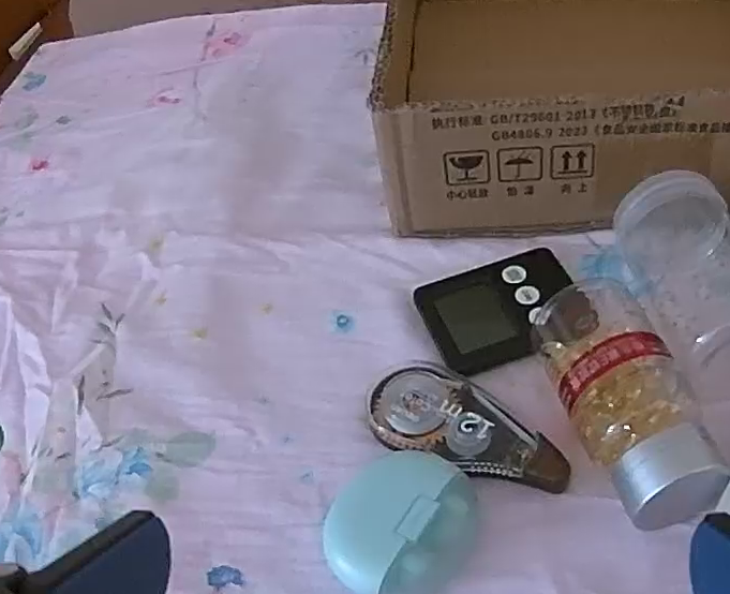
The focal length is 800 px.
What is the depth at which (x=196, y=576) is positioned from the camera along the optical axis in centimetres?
28.0

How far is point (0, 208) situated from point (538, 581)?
37.6cm

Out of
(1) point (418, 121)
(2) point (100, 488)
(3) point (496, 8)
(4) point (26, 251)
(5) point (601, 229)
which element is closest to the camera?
(2) point (100, 488)

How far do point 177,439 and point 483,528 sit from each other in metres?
0.131

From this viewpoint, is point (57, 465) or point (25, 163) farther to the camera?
point (25, 163)

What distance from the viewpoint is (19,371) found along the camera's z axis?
36.0cm

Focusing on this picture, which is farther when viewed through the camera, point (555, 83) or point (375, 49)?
point (375, 49)

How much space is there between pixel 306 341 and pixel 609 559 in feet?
0.530

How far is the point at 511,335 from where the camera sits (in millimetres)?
331

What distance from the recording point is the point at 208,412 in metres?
0.331

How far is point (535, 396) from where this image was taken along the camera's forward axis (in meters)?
0.317

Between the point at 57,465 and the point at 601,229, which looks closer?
the point at 57,465

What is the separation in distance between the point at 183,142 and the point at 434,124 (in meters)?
0.191

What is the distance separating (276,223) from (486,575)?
0.700 feet

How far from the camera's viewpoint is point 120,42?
0.580 meters

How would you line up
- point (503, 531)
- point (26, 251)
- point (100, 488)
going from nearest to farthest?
1. point (503, 531)
2. point (100, 488)
3. point (26, 251)

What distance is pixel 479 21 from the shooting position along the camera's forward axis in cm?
51.4

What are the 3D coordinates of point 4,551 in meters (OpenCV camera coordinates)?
(-0.150, 0.102, 0.293)

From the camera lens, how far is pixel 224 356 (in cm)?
35.1

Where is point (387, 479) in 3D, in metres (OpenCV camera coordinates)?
(0.007, 0.064, 0.276)

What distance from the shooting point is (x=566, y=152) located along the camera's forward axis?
1.130 ft

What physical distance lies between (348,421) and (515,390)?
69 millimetres

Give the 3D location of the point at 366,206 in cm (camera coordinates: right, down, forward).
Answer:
(0.0, -4.6, 40.9)
